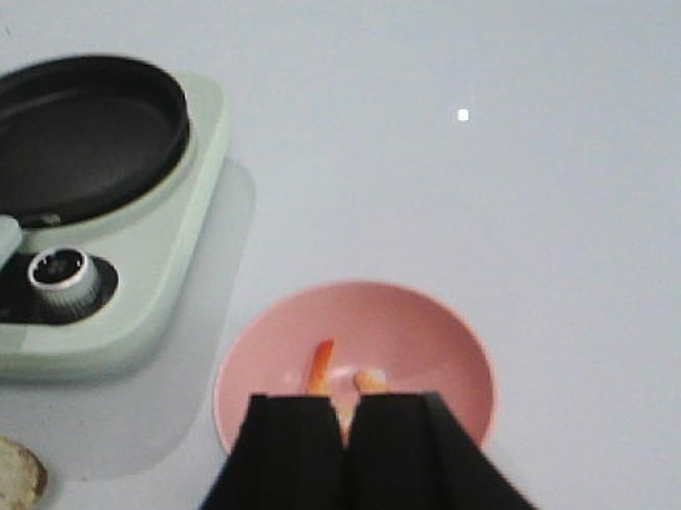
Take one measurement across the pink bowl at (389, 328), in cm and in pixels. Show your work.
True size ~ 13.3 cm
Opposite edges: (221, 367), (489, 362)
Size in the image = sqrt((489 - 221)**2 + (367 - 362)**2) = 268 px
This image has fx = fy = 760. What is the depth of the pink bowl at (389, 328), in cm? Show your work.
Depth = focal length * true size / size in the image = 760 * 13.3 / 268 = 37.7 cm
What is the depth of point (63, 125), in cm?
53.4
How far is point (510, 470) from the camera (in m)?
0.39
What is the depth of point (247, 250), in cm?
51.5
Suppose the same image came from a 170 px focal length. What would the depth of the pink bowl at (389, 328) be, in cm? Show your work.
Depth = focal length * true size / size in the image = 170 * 13.3 / 268 = 8.4 cm
